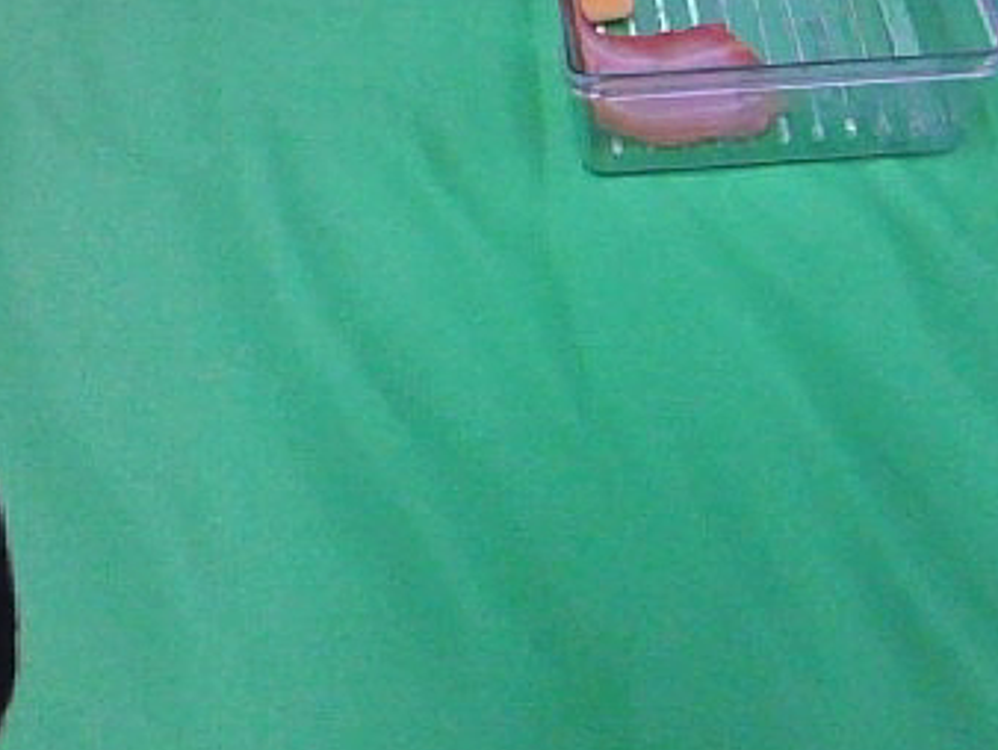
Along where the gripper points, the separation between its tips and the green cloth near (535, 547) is 21.8 cm.
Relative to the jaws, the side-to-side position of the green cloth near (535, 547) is 1.2 cm to the left.
